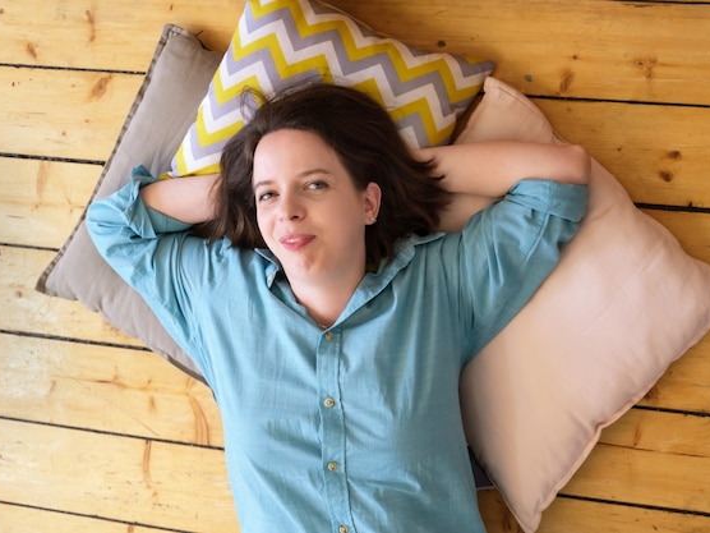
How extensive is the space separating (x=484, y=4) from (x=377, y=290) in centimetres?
64

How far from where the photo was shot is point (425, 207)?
141 cm

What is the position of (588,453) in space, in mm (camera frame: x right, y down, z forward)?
(439, 351, 1427)

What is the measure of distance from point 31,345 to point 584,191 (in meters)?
1.26

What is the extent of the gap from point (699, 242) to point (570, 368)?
1.19 ft

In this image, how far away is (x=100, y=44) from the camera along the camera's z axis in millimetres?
1708

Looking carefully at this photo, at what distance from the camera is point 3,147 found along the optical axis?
5.80 ft

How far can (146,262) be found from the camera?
1.49 metres

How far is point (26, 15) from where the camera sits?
1749mm

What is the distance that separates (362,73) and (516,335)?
0.57 m

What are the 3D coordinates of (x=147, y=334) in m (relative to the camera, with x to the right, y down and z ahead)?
(-0.43, 0.14, 1.58)

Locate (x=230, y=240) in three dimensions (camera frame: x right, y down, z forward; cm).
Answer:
(-24, -5, 147)

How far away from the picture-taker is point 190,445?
1.68m

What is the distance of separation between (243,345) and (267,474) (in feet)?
0.77

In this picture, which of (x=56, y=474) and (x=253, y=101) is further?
(x=56, y=474)

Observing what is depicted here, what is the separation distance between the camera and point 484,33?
5.07 feet

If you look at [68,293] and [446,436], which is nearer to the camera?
[446,436]

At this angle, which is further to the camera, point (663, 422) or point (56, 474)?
point (56, 474)

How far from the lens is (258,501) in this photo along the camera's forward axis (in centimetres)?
139

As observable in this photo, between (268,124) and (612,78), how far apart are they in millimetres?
685

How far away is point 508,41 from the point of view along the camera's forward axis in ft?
5.04
